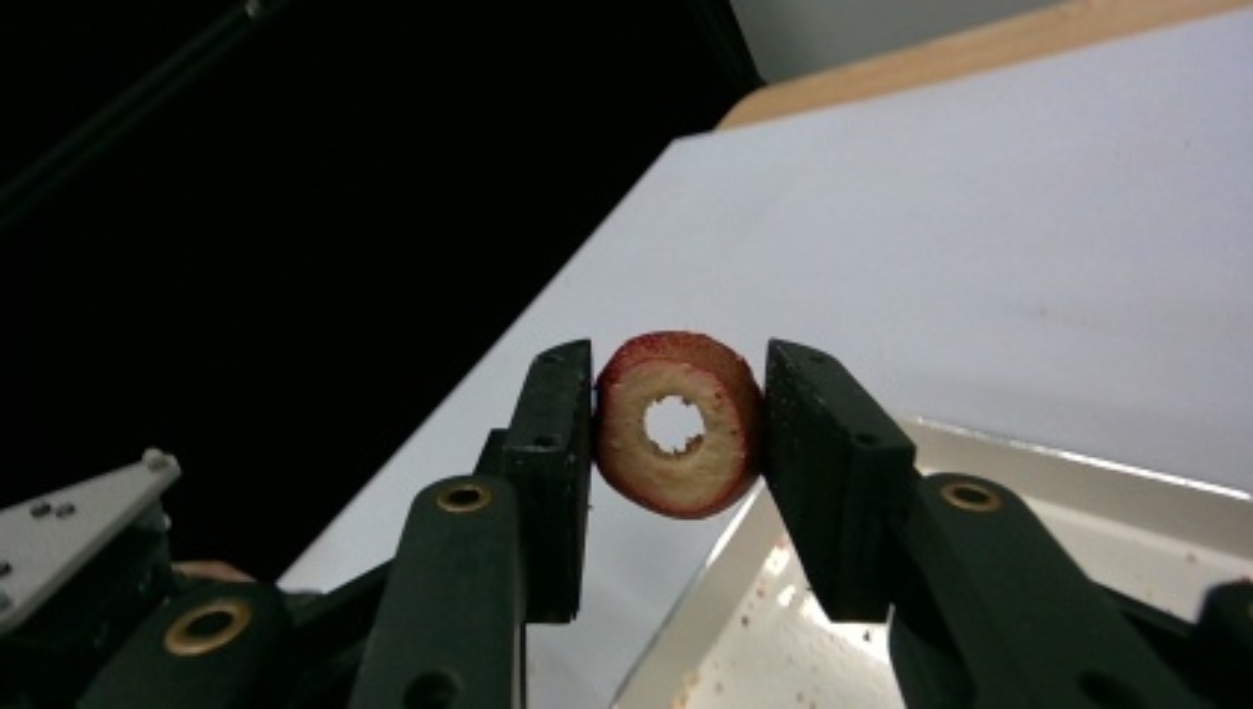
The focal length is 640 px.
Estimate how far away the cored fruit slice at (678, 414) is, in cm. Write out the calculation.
Physical size ≈ 2.5 cm
Edge pixels: (678, 332), (678, 518)
Apparent size = 518 - 332 = 186 px
Depth = focal length · physical size / apparent size = 640 · 2.5 / 186 = 8.6 cm
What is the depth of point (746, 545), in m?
0.224
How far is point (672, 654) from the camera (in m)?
0.210
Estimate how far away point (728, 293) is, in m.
0.367
